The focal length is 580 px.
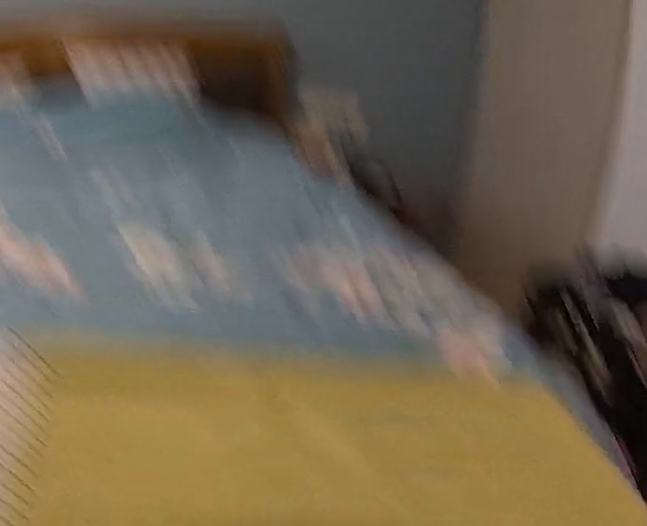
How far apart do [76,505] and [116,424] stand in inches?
2.34

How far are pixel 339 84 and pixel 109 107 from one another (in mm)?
991

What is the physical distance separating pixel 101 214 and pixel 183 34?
1393 millimetres

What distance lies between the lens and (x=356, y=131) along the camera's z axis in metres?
2.47

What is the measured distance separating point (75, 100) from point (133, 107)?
0.22m

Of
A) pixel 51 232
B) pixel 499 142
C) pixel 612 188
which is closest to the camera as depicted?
pixel 51 232

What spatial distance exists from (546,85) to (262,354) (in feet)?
6.37

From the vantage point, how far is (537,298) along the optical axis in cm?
162.5

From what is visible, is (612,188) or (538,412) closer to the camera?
(538,412)

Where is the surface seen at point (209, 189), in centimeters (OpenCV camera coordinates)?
(-23.6, -16.0, 121.5)

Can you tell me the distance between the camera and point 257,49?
85.33 inches

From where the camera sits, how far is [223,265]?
0.81 m

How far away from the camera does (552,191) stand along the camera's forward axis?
2010mm

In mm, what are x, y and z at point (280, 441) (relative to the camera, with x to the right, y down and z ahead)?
(-21, 91, 283)

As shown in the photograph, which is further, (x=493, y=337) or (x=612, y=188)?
(x=612, y=188)

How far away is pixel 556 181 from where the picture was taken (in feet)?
6.55

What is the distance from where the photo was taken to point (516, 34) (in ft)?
7.22

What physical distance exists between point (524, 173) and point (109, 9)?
67.10 inches

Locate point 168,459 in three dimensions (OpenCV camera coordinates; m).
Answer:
(-0.072, 0.092, 0.251)

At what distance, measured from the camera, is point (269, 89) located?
2208mm

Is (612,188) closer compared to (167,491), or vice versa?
(167,491)

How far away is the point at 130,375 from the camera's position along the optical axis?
0.994ft

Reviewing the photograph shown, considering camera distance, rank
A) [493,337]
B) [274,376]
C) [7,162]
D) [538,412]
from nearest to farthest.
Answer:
1. [274,376]
2. [538,412]
3. [493,337]
4. [7,162]
